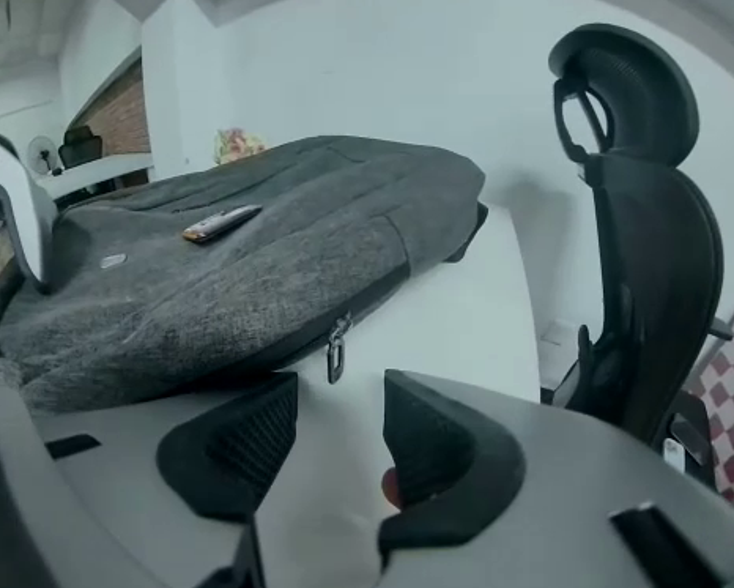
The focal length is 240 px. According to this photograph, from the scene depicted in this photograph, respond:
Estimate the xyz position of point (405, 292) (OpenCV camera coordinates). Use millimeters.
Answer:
(32, -1, 199)

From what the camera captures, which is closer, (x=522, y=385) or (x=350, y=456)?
(x=350, y=456)

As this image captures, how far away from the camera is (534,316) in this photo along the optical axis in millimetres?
733

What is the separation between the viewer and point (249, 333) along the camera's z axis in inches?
3.58

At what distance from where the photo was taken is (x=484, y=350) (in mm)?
165

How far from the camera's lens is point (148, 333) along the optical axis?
77 mm

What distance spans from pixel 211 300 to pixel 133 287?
84mm

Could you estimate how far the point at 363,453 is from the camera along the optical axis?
109mm

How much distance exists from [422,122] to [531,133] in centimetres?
28.7

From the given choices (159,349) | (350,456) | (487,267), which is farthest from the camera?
(487,267)

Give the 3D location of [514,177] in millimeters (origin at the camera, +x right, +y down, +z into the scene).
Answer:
(398, -292, 536)

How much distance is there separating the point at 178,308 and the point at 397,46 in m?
0.76

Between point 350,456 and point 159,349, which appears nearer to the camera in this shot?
point 159,349

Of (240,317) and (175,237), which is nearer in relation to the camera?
(240,317)

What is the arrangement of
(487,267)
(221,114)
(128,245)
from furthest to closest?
(221,114), (487,267), (128,245)

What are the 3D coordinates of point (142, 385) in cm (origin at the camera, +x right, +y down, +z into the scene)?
(-9.4, 4.4, 7.6)

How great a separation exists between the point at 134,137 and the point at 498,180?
7.026ft

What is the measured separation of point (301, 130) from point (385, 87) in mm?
325

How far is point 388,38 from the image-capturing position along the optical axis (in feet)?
1.39

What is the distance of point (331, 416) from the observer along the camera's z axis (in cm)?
11.9

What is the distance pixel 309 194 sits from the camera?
15.1cm

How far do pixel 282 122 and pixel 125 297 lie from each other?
2.799 ft

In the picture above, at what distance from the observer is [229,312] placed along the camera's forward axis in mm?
86
